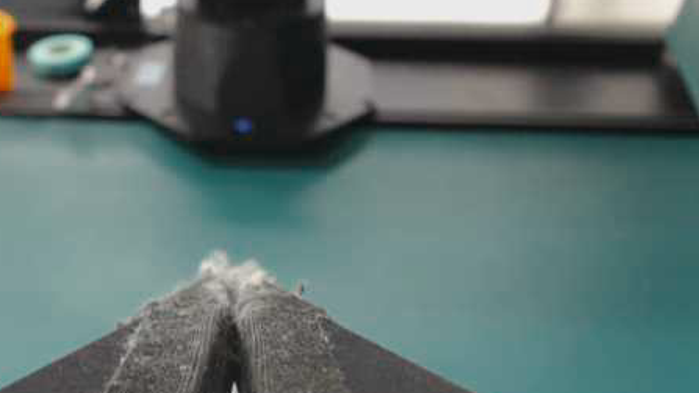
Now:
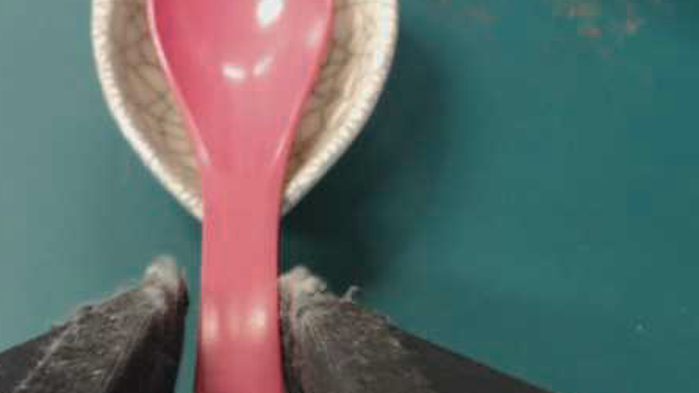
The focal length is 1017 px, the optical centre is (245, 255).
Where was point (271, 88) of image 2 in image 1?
out of view
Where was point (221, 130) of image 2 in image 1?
out of view
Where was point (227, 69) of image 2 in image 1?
out of view
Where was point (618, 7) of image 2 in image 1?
out of view
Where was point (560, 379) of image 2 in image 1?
out of view
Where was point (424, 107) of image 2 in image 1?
out of view
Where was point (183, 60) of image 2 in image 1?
out of view
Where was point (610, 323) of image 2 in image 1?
out of view
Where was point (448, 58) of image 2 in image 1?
out of view
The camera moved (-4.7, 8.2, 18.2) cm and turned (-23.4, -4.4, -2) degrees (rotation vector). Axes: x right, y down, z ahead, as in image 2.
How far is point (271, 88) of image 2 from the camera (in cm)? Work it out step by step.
Same point in image 1: out of view, so can't triangulate
Estimated depth ~ 20.1 cm
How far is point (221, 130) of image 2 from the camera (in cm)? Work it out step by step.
Same point in image 1: out of view, so can't triangulate
Estimated depth ~ 19.5 cm
